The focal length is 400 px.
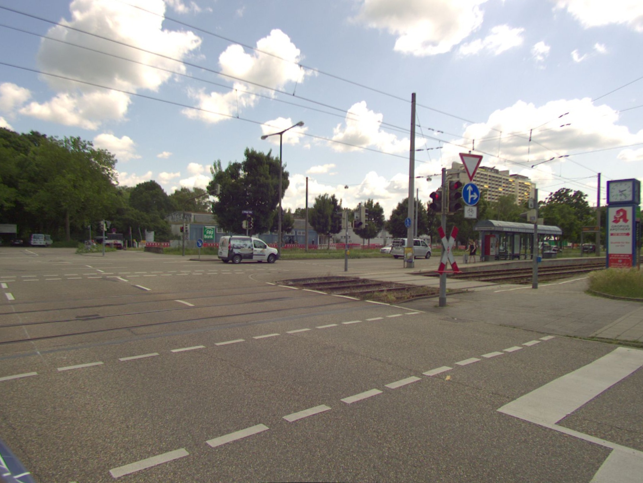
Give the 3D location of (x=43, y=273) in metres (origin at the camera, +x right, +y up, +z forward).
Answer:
(-11.46, -1.28, 16.14)

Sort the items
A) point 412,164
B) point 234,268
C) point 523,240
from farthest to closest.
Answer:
point 523,240
point 412,164
point 234,268

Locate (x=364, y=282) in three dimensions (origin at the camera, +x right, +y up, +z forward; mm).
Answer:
(1833, -1688, 17140)

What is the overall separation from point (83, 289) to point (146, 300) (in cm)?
300

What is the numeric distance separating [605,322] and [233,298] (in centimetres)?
836

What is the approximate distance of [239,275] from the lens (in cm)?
1700

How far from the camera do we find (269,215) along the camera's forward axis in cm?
4775

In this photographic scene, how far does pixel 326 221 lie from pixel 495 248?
26355mm

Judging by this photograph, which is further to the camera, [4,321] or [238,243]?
[238,243]

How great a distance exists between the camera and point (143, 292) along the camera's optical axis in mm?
11575

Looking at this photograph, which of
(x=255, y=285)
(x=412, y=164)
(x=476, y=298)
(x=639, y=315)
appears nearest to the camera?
(x=639, y=315)

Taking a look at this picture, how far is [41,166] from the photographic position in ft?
197

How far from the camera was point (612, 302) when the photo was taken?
10.1 m

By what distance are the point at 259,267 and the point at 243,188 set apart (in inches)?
964

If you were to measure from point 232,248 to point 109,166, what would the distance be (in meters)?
51.5

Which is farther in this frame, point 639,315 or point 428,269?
point 428,269

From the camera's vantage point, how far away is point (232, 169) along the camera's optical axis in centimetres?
4795

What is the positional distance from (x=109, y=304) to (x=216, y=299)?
8.13 ft

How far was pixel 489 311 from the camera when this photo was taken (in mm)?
9570

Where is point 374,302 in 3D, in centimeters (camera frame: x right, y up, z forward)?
(136, -153, 1043)

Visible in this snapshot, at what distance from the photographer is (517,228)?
31819 millimetres

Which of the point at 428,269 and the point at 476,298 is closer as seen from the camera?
the point at 476,298

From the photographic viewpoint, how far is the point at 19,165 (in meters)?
64.6
